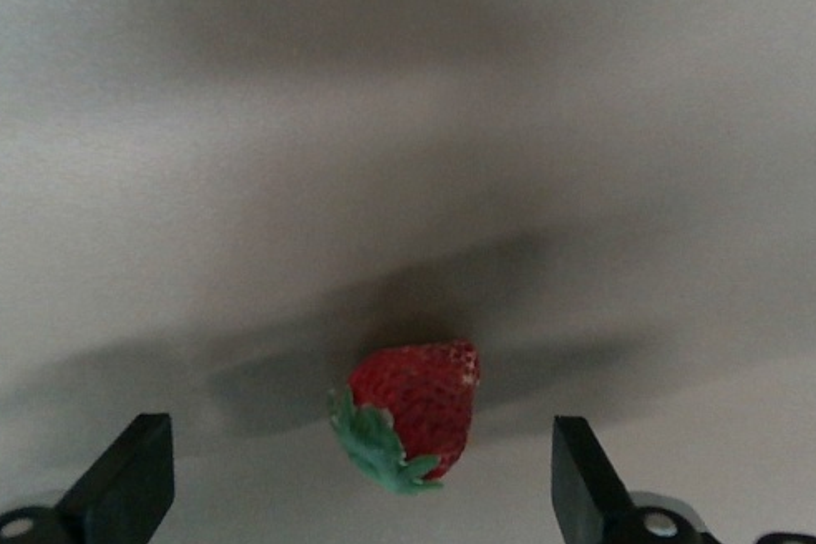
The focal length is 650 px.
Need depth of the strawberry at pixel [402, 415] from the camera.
13.4cm

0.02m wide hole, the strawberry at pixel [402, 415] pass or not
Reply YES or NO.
NO

